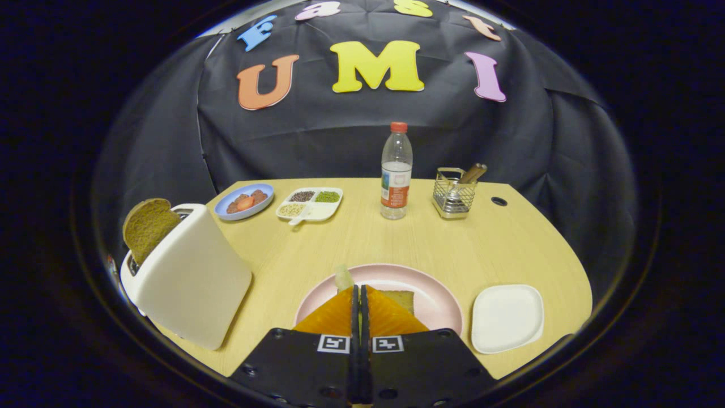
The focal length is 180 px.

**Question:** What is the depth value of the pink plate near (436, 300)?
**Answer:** about 21.6 cm

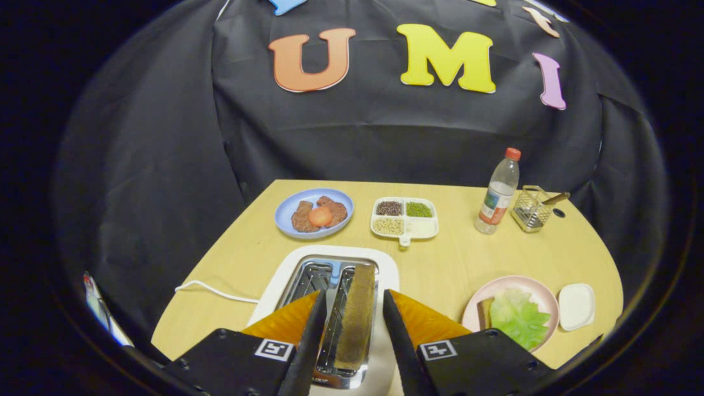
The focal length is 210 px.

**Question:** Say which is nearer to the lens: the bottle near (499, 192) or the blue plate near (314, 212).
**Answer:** the bottle

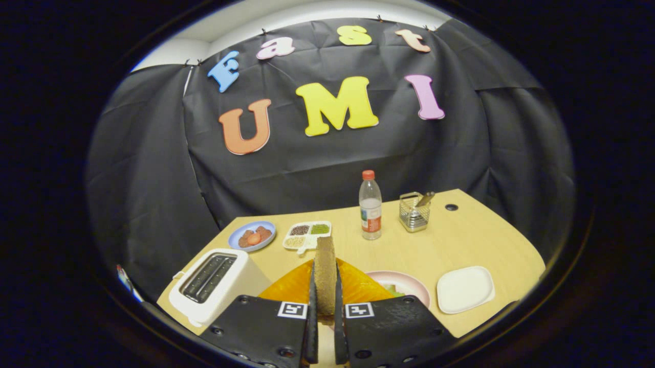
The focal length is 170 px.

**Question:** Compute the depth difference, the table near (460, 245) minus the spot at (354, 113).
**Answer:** about -38.8 cm

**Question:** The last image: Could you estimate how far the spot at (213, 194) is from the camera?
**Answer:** about 82.2 cm

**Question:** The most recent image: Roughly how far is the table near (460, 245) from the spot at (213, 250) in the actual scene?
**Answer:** about 63.2 cm

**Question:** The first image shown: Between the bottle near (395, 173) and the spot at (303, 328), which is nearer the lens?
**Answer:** the spot at (303, 328)

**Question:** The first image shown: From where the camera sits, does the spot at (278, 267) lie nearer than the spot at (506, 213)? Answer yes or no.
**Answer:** yes

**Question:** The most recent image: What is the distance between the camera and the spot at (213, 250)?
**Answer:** about 24.9 cm

